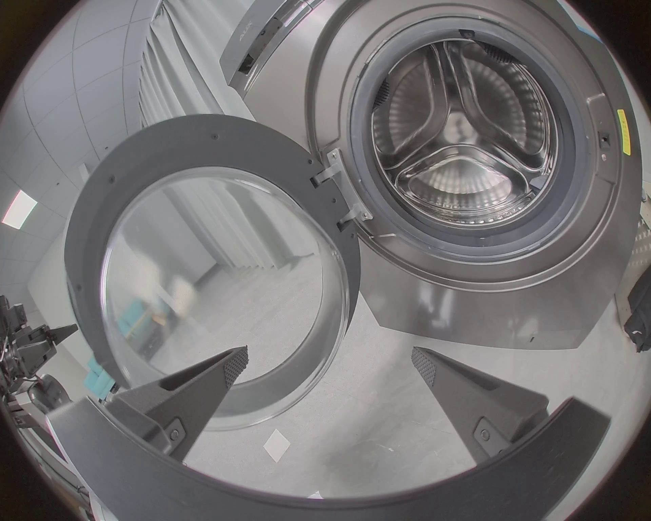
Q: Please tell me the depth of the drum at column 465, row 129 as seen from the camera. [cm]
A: I'd say 29.1 centimeters.
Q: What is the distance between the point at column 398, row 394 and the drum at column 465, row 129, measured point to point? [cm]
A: The distance is about 68.0 centimeters.
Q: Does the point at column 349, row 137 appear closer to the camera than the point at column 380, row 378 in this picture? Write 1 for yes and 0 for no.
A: 1
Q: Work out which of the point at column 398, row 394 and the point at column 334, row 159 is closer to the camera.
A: Looks like the point at column 334, row 159.
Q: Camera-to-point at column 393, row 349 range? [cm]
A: Looks like 48.4 centimeters.
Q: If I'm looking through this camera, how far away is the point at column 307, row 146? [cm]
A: Close to 26.0 centimeters.
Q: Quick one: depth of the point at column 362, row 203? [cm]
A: The point at column 362, row 203 sits about 26.9 centimeters away.
